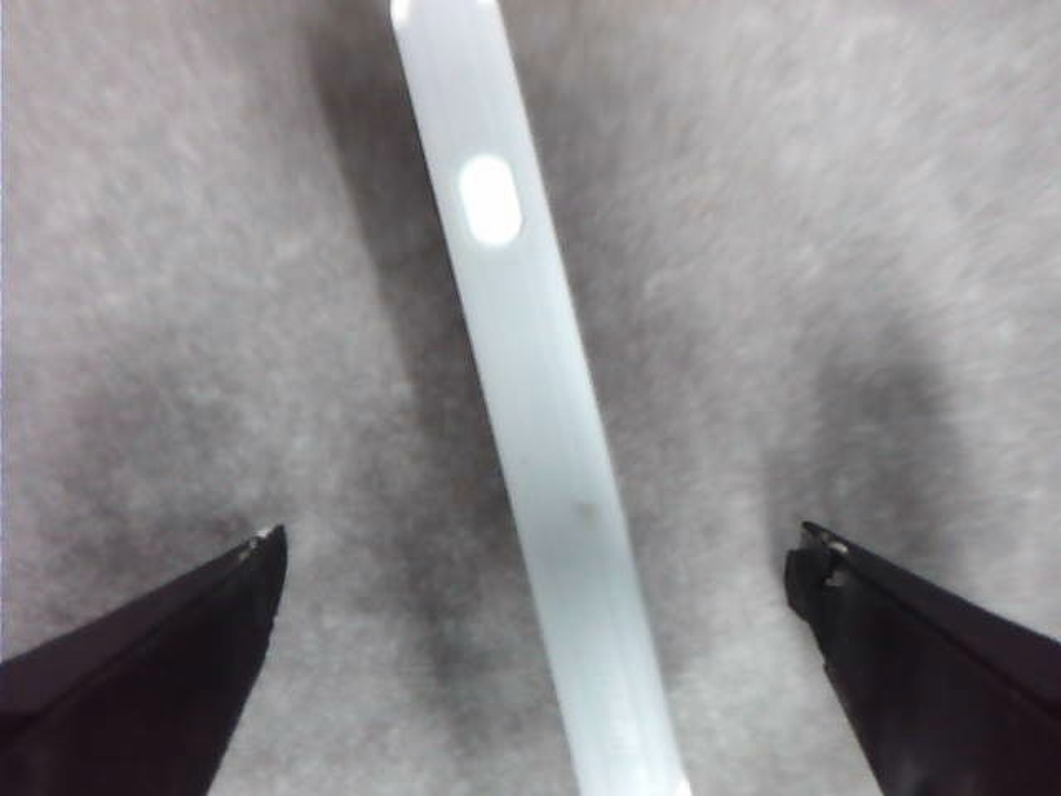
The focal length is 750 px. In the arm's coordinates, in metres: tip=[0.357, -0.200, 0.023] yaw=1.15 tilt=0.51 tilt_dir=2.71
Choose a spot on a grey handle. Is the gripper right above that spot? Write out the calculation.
Grey handle: pixel (539, 417)
Going straight down, the gripper lands at: (542, 551)
Offset right in the image ≈ -0.001 m
Offset up in the image ≈ 0.024 m
Image right, in the arm's axes = (cos(yaw), sin(yaw)) = (cos(1.15), sin(1.15)) = (0.408, 0.913)
Image up, in the arm's axes = (-sin(yaw), cos(yaw)) = (-0.913, 0.408)
Move = offset right · image right + offset up · image up = -0.001 · (0.408, 0.913) + 0.024 · (-0.913, 0.408) = (-0.022, 0.009) m
Target = tip + move = (0.357, -0.200) + (-0.022, 0.009) = (0.335, -0.191) m
Length of the move = √((-0.022)² + 0.009²) = 0.024 m
Lined up (within 0.02 m)? 0.024 ≥ 0.02, so no
